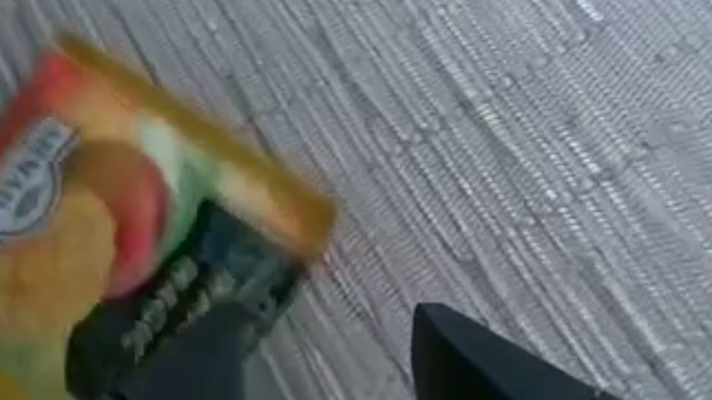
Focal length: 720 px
### Determine the distance from pixel (334, 370) to pixel (334, 171). (in cm) Tell me briefly.
Roughly 3.7 cm.

### How far is pixel (602, 354) from where the picture was taken, in cm? Answer in a sentence.
I'd say 12.8 cm.

### What is the depth value of pixel (682, 275), in cm? Tell me briefly.
13.1 cm, roughly.

